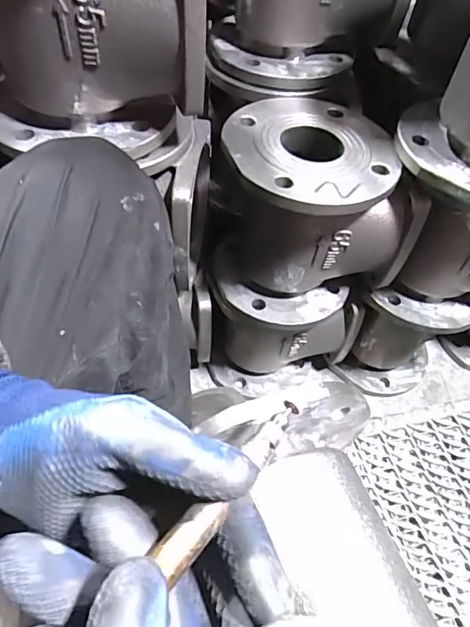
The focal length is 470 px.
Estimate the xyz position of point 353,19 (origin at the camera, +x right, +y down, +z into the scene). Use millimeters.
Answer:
(127, -315, 505)

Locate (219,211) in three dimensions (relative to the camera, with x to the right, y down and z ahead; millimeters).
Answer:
(-23, -151, 700)

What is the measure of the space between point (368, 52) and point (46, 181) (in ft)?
1.42

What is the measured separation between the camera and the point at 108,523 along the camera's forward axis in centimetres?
20.8

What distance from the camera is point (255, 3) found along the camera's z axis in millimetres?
517

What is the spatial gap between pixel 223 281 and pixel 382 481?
29.1 centimetres

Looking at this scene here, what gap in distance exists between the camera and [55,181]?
31.1cm

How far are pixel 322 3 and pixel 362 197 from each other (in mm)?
222

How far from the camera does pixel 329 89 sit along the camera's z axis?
539mm

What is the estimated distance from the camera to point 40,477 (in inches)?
8.46

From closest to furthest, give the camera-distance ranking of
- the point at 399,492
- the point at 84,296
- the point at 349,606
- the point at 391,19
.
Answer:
the point at 349,606, the point at 84,296, the point at 399,492, the point at 391,19

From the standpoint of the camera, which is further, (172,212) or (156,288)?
(172,212)

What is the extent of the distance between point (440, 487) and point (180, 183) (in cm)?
39.1

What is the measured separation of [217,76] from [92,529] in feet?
1.59

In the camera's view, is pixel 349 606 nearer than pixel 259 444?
No

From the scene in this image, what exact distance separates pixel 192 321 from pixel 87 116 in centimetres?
29.7

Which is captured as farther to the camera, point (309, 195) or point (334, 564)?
point (309, 195)

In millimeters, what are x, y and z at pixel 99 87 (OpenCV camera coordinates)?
(-112, -187, 390)

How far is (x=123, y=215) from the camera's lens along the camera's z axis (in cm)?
33.6

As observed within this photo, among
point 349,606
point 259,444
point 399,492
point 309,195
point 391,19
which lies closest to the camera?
point 259,444

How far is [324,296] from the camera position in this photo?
596 mm

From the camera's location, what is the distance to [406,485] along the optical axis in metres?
0.47

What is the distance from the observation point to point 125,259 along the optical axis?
343mm
